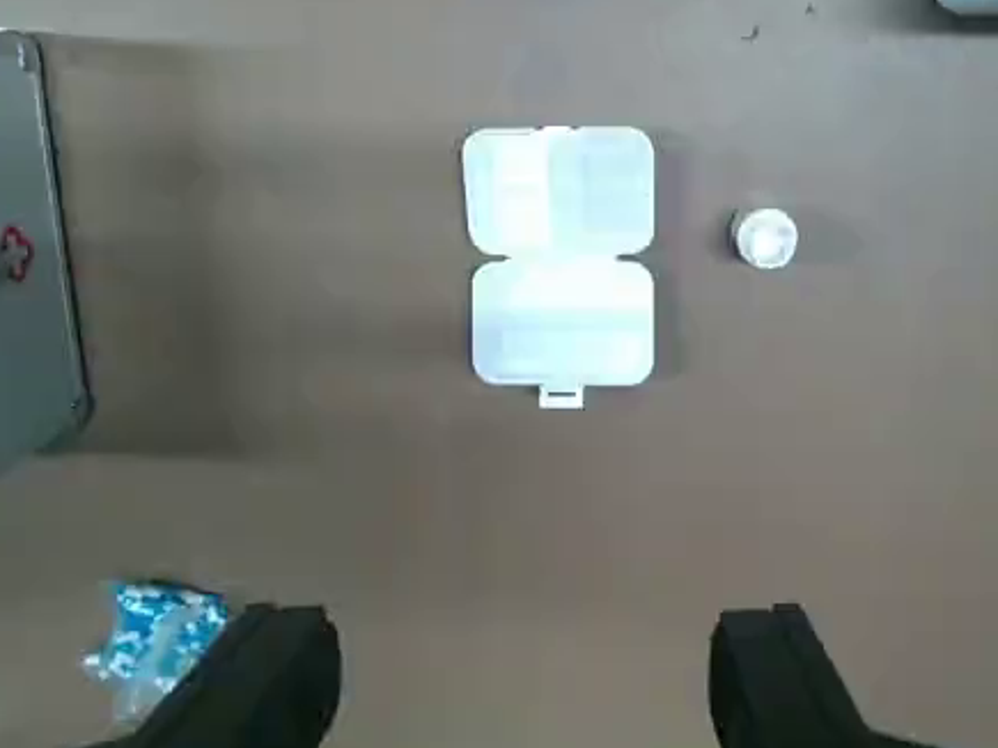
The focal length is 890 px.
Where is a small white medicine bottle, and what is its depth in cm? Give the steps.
Position in the image: (767, 242)
Edges: (730, 238), (799, 238)
Size in the image = 799 - 730 = 69 px
True size ~ 3.8 cm
Depth = focal length * true size / size in the image = 890 * 3.8 / 69 = 49.0 cm
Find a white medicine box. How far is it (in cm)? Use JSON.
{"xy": [556, 260], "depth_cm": 53.3}
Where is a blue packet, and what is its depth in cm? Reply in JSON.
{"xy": [161, 634], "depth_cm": 60.8}
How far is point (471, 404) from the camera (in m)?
0.58
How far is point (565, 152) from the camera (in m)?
0.51
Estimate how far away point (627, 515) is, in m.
0.59
